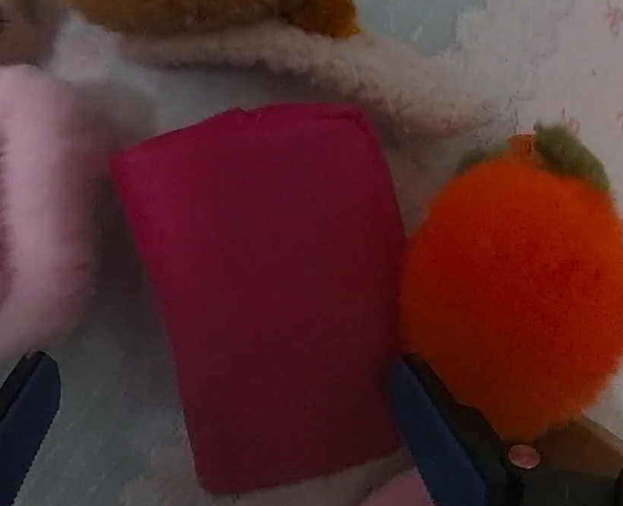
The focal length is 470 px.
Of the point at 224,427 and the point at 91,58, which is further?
the point at 91,58

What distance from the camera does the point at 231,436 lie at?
0.096 m

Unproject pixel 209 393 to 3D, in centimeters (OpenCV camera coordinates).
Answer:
(-2.0, 2.9, 9.2)

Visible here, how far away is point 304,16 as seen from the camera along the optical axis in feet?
0.349

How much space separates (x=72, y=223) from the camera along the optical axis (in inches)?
3.50

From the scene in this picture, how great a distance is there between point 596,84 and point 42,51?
183 mm

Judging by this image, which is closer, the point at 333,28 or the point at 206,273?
the point at 206,273

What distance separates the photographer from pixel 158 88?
12.0cm

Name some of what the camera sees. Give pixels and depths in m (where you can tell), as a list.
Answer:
- orange plush fruit (522, 294): 0.091 m
- pink band (58, 223)
- magenta pouch (265, 286): 0.089 m
- pink furry scrunchie (8, 218)

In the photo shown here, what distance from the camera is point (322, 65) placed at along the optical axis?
10.8 cm

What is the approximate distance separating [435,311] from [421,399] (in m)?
0.018

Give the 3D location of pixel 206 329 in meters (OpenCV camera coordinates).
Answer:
(-0.020, 0.015, 0.089)

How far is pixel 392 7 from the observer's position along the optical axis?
0.410ft

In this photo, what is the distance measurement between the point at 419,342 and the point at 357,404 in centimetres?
1.9

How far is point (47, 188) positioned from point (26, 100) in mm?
20

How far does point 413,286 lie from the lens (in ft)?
0.315

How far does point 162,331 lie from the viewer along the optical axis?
126mm
